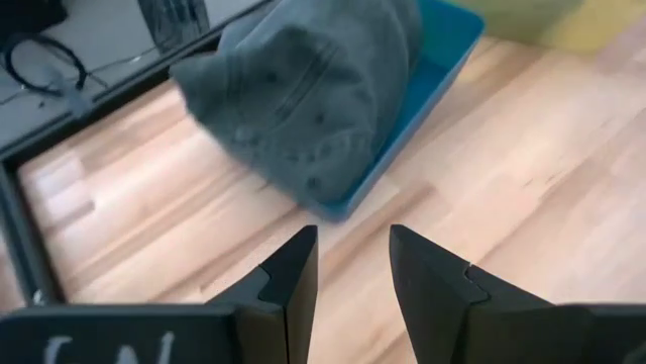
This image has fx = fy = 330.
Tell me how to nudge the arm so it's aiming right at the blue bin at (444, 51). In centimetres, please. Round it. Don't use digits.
right: twelve centimetres, up: seven centimetres
